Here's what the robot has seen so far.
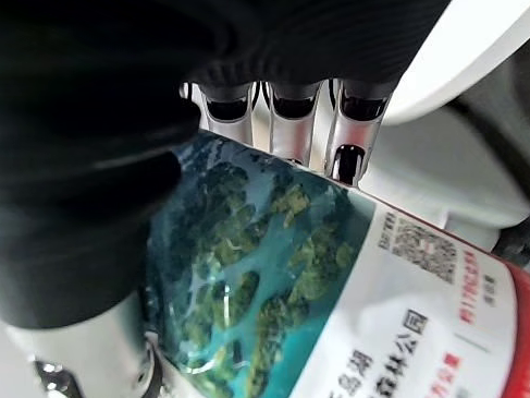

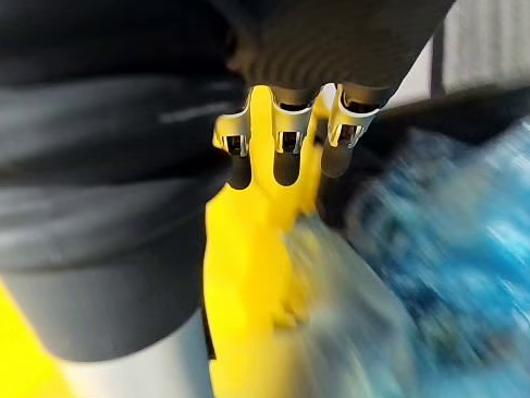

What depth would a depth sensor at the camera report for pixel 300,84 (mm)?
86

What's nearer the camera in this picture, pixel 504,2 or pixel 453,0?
pixel 453,0

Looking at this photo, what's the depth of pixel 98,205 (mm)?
46

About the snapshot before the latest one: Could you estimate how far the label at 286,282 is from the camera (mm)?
76

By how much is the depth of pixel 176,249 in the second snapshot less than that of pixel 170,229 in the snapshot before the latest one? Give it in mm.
29

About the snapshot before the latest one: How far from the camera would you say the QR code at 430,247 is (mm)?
82

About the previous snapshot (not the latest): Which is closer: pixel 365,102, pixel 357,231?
pixel 357,231

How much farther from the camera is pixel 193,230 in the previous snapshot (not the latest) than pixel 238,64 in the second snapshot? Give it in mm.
23

